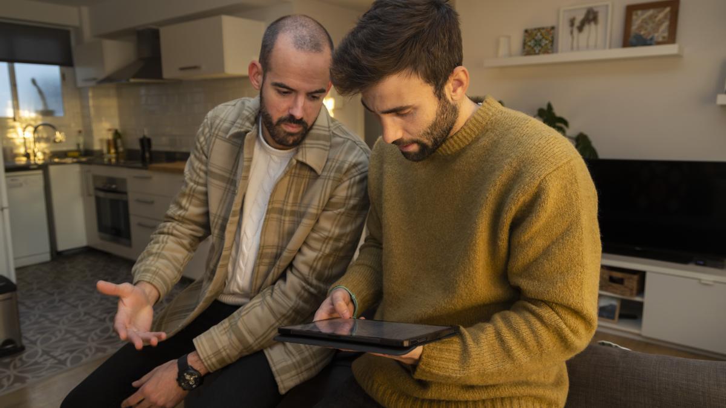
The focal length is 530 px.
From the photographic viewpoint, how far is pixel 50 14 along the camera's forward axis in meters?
5.32

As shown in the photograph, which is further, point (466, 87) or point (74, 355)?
point (74, 355)

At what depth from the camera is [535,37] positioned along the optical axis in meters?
3.49

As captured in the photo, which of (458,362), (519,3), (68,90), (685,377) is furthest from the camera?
(68,90)

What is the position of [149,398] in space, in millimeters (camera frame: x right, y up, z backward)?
(-531, -484, -1321)

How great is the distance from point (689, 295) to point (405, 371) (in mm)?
2428

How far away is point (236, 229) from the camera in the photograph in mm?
1553

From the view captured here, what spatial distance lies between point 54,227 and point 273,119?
4.43m

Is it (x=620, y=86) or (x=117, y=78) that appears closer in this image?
(x=620, y=86)

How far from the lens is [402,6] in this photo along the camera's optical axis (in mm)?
1012

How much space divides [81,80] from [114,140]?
0.68 m

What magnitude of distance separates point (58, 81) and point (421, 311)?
5787 millimetres

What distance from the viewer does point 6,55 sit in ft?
16.8

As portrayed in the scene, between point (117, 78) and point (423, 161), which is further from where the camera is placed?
point (117, 78)

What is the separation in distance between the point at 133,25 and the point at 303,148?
4256 millimetres

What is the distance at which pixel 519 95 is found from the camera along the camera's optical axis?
368 cm

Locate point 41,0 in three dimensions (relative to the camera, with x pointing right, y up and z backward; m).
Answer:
(-3.13, 1.99, -5.18)

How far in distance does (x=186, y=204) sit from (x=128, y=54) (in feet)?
14.3

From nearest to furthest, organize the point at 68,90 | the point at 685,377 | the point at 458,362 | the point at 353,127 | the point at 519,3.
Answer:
1. the point at 458,362
2. the point at 685,377
3. the point at 519,3
4. the point at 353,127
5. the point at 68,90

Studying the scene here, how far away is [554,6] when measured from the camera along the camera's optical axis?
3.42 meters

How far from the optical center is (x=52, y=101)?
18.3 feet

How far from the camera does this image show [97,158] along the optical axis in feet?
18.1

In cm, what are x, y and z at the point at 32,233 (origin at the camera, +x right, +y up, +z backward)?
(-297, -27, -478)
